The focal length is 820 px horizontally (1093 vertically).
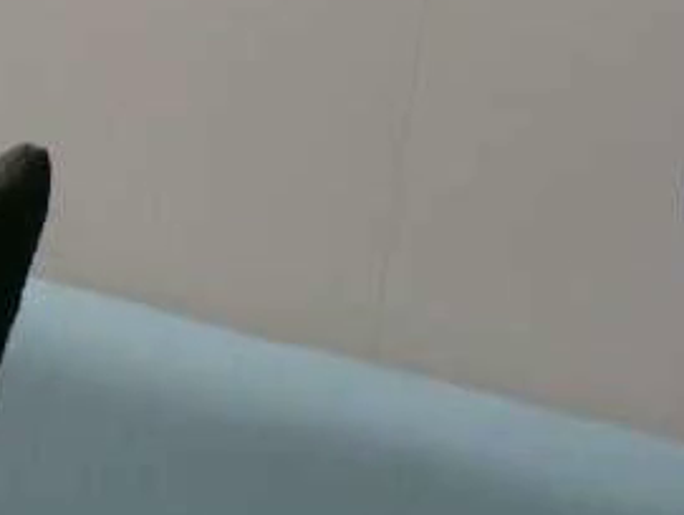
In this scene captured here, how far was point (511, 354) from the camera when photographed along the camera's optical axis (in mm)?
778

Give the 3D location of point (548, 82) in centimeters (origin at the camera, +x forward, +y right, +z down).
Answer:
(74.5, 18.5, -11.9)

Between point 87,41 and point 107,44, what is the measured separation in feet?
0.056

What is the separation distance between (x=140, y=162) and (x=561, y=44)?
38.7 centimetres

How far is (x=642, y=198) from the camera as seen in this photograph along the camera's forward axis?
30.13 inches

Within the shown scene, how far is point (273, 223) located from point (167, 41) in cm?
15.5

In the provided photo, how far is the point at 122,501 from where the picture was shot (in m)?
0.671

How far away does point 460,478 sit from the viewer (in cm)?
67.7

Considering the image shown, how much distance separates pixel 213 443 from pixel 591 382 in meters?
0.358

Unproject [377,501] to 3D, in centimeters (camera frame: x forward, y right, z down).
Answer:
(67.3, 2.7, 14.6)

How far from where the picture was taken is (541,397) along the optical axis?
783mm

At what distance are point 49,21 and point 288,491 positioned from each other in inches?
14.13

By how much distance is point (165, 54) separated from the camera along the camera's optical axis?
717 mm

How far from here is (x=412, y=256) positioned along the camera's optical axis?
2.502ft

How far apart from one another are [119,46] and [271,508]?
0.323m

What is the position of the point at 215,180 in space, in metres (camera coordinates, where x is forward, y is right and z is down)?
(0.738, -0.116, -0.053)

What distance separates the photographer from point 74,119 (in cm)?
70.8

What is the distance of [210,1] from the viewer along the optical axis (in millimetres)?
713
